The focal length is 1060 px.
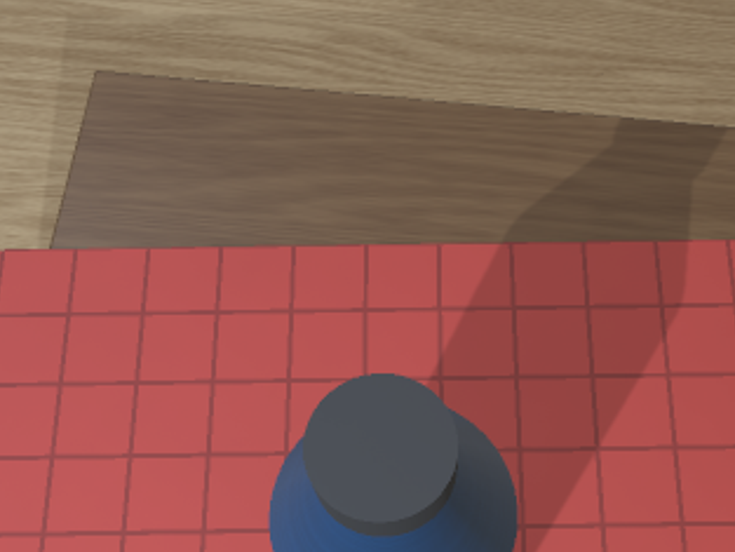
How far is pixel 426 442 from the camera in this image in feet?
0.660

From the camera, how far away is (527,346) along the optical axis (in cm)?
40.8

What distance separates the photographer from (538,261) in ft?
1.389

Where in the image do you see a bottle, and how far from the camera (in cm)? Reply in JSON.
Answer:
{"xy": [386, 489], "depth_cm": 19.8}

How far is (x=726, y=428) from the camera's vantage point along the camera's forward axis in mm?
387

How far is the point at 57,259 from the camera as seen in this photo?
43.8 centimetres

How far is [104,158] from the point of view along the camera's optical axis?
1.502ft

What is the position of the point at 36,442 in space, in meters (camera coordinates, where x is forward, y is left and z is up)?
(0.404, 0.124, -0.063)

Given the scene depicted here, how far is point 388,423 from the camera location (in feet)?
0.667

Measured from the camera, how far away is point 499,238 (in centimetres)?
43.0
